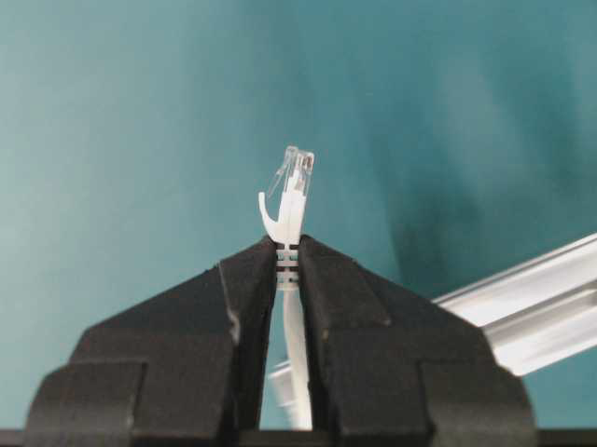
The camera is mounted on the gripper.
Please identify which of pixel (133,282) and pixel (173,325) is nearest the camera.
pixel (173,325)
What's the spatial distance between pixel (398,221) and pixel (433,62)? I need it in cm.
approx. 6.1 cm
I want to know how far pixel (266,419) is from pixel (559,215). I need it in cm.
approx. 12.9 cm
depth from camera for pixel (559,215)
I need it in cm.
approx. 21.9 cm
